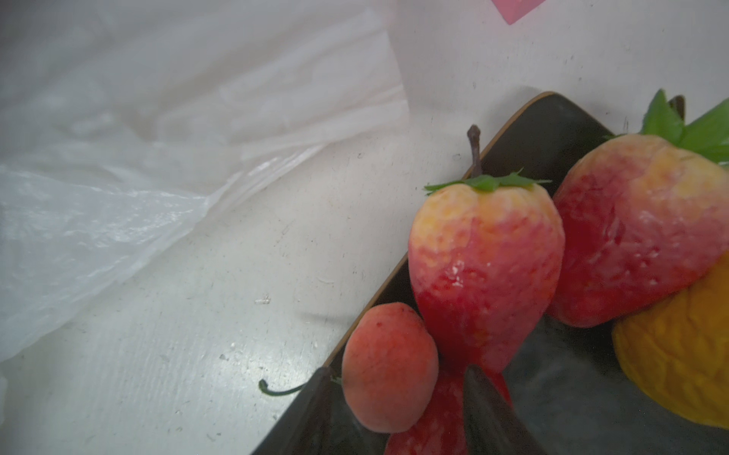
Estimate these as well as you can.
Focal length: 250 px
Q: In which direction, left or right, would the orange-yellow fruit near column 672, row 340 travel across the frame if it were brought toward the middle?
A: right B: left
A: B
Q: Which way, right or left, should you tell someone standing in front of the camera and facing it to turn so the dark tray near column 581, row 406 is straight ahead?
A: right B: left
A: B
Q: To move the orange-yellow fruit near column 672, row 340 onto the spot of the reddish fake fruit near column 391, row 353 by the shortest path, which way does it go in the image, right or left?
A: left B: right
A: A
